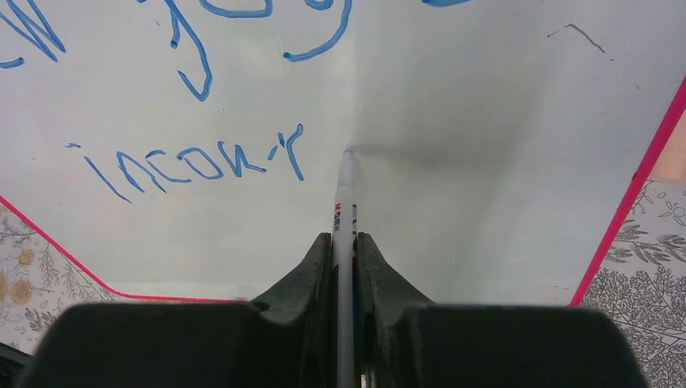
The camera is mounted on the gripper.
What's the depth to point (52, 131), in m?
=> 0.209 m.
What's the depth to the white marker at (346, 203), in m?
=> 0.149 m.
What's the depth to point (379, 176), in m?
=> 0.206 m.
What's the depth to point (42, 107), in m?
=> 0.198 m.
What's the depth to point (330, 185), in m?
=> 0.212 m.
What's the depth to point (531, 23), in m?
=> 0.148 m.
